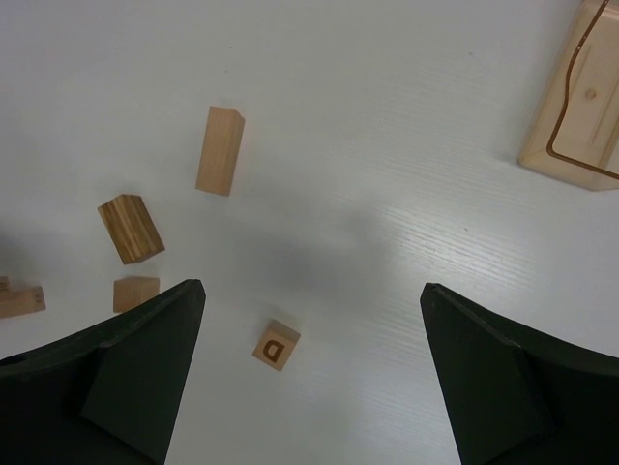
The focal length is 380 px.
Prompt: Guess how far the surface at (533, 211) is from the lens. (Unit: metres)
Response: 0.331

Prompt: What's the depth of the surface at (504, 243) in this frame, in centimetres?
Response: 33.5

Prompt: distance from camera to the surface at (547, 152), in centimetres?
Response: 27.0

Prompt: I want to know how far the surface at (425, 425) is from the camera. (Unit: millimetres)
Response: 348

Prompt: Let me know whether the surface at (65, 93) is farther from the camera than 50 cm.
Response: no

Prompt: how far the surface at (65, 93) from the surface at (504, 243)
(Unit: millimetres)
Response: 448

